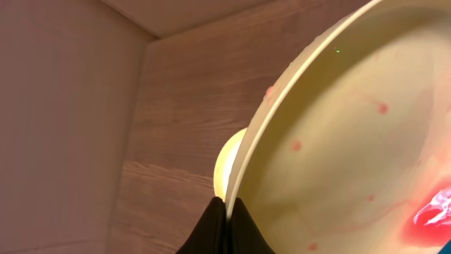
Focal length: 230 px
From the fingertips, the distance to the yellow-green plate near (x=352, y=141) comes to 7.1 centimetres.
